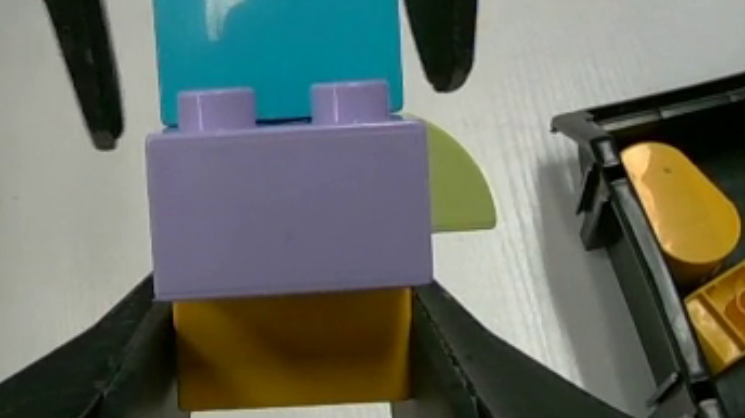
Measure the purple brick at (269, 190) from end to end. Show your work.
Real size ≈ 3.1 cm
Opposite edges: (150, 197), (427, 181)
Size in the image = sqrt((427 - 150)^2 + (197 - 181)^2) = 277 px
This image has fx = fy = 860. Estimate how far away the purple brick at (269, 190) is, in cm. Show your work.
Distance = focal length * real size / size in the image = 860 * 3.1 / 277 = 9.6 cm
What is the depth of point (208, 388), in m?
0.117
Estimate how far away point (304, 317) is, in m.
0.115
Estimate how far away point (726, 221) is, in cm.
36.7
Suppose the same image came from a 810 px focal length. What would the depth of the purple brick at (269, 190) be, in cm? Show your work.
Distance = focal length * real size / size in the image = 810 * 3.1 / 277 = 9.1 cm
